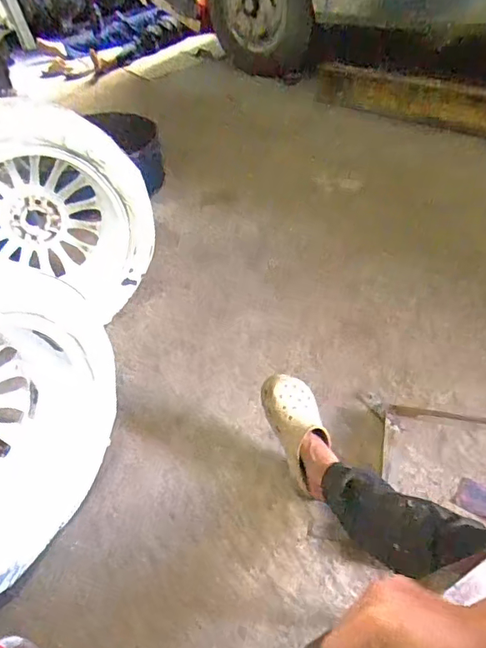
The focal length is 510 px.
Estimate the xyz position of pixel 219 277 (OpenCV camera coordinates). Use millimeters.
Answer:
(-80, -152, 1719)

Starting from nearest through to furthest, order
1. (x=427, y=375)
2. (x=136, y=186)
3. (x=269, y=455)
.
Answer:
(x=269, y=455) < (x=427, y=375) < (x=136, y=186)

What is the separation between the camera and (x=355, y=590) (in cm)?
90.2

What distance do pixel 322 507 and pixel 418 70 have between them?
2.06 m

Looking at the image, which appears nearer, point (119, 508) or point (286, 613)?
point (286, 613)

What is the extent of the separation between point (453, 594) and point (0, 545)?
0.87m

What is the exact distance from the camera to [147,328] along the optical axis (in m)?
1.58

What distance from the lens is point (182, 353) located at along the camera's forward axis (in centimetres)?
152.2

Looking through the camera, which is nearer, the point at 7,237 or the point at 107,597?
the point at 107,597

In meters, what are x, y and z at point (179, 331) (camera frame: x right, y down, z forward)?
(-0.198, 0.026, 1.574)

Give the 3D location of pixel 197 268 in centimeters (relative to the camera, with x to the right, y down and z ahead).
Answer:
(-15.8, -18.9, 177.8)

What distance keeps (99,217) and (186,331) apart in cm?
44.3

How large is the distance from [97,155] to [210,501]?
0.90m

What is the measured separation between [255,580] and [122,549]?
27.8 centimetres

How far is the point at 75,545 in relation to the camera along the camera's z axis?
3.280 ft

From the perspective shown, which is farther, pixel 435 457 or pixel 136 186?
pixel 136 186

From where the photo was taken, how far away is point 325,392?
1.30 meters

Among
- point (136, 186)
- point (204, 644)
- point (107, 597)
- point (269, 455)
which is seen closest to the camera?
point (204, 644)

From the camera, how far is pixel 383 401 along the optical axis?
1264 mm

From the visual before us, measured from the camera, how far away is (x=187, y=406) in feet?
4.12

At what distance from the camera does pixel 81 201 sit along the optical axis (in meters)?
1.55

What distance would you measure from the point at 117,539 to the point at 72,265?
94.2 centimetres

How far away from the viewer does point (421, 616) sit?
30.8 cm
